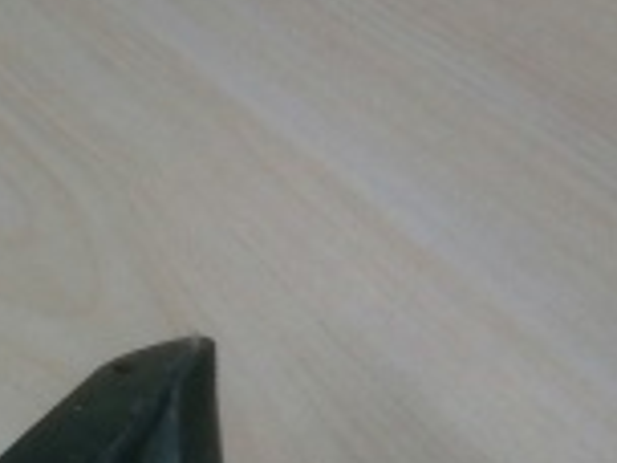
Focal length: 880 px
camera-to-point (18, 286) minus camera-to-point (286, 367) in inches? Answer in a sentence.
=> With point (286, 367) set to zero depth, point (18, 286) sits at 0.9 inches.
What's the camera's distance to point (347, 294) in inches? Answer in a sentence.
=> The camera is separated from point (347, 294) by 6.0 inches.
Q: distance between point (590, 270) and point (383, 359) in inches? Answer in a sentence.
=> Between point (590, 270) and point (383, 359), the distance is 1.5 inches.
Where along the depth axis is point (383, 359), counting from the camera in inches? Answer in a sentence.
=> Point (383, 359) has a depth from the camera of 5.7 inches.
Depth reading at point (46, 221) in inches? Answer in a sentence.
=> Point (46, 221) is at a depth of 7.0 inches.
